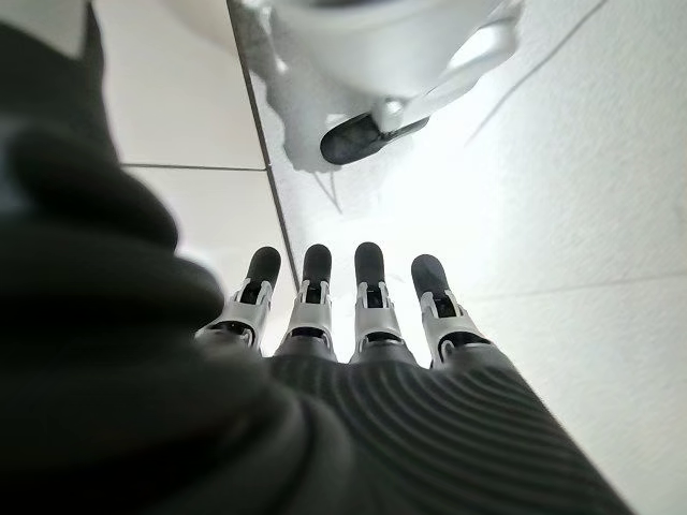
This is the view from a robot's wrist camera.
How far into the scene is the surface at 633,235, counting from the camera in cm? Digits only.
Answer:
50.5
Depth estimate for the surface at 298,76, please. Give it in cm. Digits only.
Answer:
54.5
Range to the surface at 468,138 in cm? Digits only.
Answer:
52.3
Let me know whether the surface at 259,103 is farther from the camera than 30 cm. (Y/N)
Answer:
Y
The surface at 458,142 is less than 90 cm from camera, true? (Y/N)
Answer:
Y
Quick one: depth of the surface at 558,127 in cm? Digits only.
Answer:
49.8
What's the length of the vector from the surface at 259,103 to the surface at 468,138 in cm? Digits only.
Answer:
35.6
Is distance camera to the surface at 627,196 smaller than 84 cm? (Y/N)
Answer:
Y
